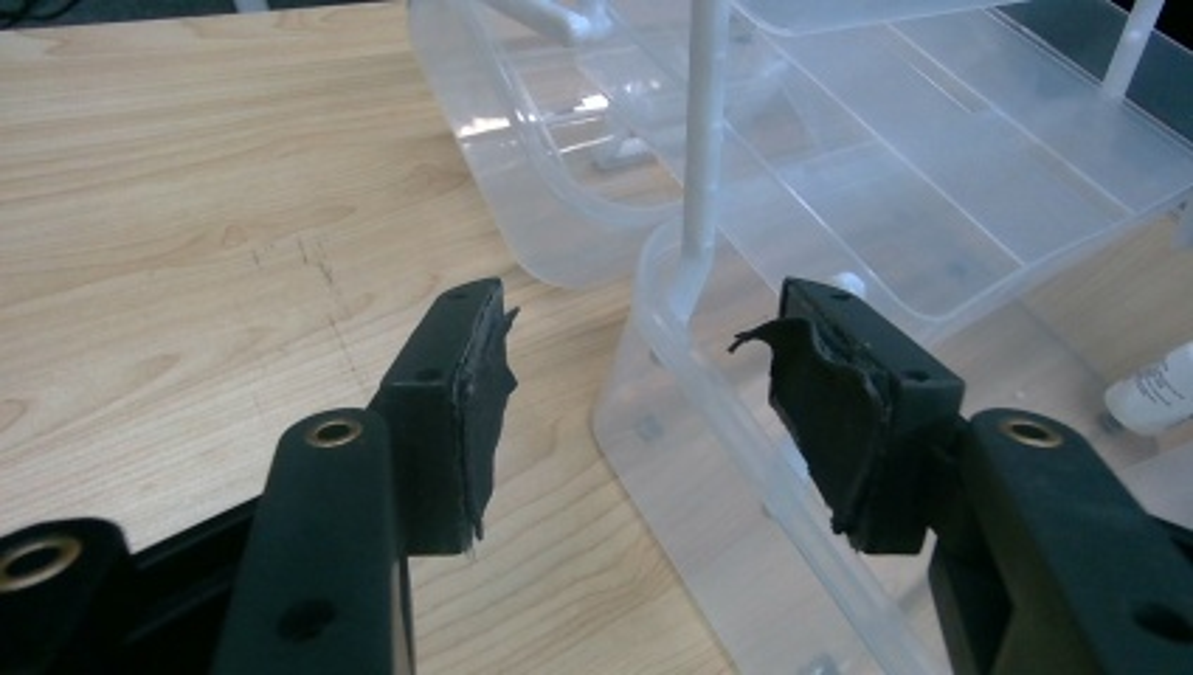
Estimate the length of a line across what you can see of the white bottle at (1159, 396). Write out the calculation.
True span ≈ 3.0 cm
Opposite edges: (1146, 369), (1173, 424)
Apparent span = √((1173 − 1146)² + (424 − 369)²) = 61 px
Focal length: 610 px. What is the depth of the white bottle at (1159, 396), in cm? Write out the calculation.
Distance = focal length × true span / apparent span = 610 × 3.0 / 61 = 30.0 cm
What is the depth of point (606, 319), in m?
0.313
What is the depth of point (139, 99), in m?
0.330
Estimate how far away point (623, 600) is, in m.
0.238
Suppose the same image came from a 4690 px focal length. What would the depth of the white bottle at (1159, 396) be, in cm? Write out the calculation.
Distance = focal length × true span / apparent span = 4690 × 3.0 / 61 = 230.7 cm
